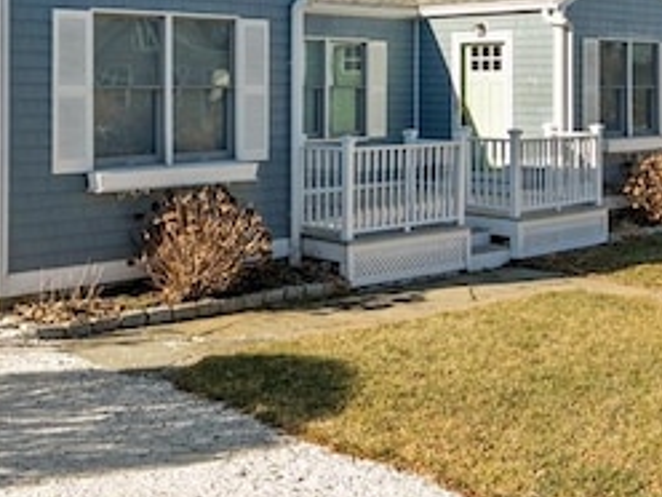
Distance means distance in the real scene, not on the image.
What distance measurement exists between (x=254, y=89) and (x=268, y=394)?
4298mm

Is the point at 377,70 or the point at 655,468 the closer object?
the point at 655,468

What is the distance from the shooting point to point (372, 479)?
18.0 ft

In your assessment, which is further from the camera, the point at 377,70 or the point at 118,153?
the point at 377,70

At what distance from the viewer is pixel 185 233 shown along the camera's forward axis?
9.27 m

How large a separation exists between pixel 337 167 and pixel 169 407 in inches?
207

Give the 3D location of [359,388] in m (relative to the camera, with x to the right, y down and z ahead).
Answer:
(0.17, 0.93, 7.03)

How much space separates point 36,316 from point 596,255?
7539 millimetres

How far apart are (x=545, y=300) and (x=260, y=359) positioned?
3.71 m

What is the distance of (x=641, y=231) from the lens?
15.1 metres

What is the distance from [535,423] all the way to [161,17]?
5305mm

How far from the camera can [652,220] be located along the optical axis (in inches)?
612

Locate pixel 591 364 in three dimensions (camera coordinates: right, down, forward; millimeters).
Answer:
(1889, 827, 7838)

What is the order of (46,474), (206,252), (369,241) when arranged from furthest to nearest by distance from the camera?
(369,241) → (206,252) → (46,474)

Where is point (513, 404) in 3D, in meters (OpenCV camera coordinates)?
(1.15, 0.98, 6.79)

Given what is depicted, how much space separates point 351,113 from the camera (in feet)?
48.8

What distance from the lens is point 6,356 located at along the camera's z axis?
7.50 meters

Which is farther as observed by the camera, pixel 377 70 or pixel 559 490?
pixel 377 70

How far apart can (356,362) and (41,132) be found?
3.51 meters

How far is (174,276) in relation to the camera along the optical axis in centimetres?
925

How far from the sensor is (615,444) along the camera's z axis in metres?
6.10

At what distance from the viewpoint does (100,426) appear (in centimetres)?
611

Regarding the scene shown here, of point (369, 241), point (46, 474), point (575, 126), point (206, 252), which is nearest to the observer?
point (46, 474)
